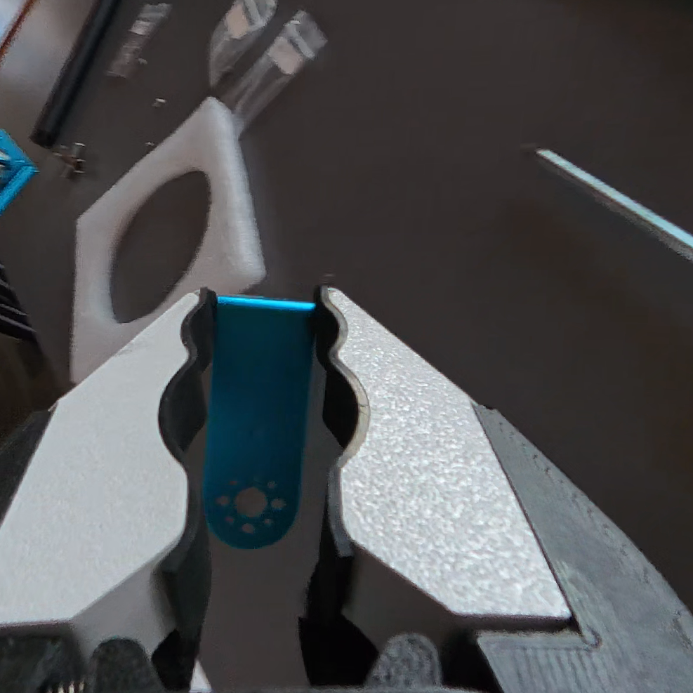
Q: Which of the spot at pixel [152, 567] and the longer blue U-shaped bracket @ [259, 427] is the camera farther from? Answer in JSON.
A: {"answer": "longer blue U-shaped bracket @ [259, 427]"}
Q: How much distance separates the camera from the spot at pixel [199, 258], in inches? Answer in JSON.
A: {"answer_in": 9.7}
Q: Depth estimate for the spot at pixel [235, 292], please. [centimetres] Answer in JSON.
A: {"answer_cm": 23.7}
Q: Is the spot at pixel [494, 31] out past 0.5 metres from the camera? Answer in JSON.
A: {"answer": false}
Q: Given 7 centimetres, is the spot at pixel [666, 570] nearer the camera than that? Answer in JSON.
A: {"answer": false}
